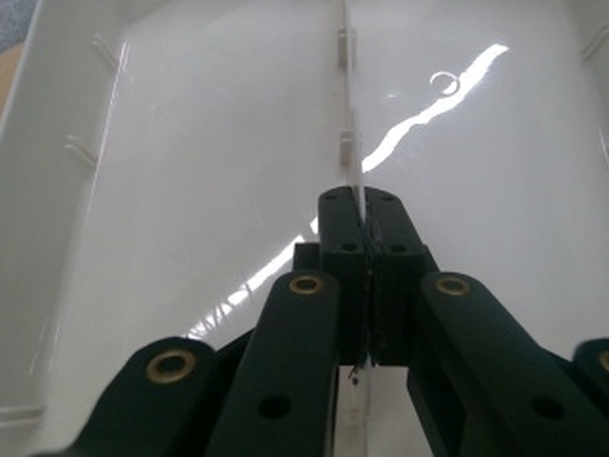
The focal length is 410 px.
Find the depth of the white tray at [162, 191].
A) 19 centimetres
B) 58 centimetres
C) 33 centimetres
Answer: A
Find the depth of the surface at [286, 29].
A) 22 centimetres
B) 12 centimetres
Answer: A
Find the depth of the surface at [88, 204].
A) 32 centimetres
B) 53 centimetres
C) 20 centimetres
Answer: C
